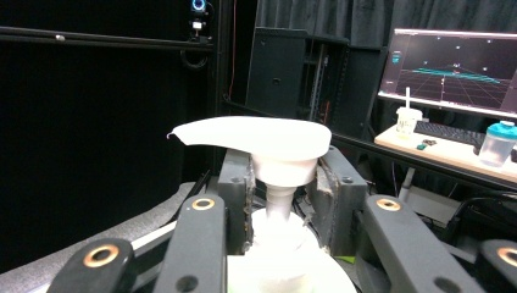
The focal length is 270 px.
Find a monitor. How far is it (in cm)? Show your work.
Position in the image: (455, 66)
Opposite edges: (447, 109), (450, 32)
Size in pixels = sqrt((450 - 447)**2 + (109 - 32)**2) = 77 px
Physical size ~ 35.1 cm
Depth = focal length * physical size / size in pixels = 270 * 35.1 / 77 = 123.1 cm
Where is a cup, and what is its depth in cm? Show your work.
Position in the image: (410, 115)
Opposite edges: (409, 108), (409, 136)
Size in pixels = 136 - 108 = 28 px
Physical size ~ 12.4 cm
Depth = focal length * physical size / size in pixels = 270 * 12.4 / 28 = 119.6 cm
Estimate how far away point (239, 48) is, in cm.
138.4
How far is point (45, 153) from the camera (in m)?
1.034
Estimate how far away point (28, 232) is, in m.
1.079
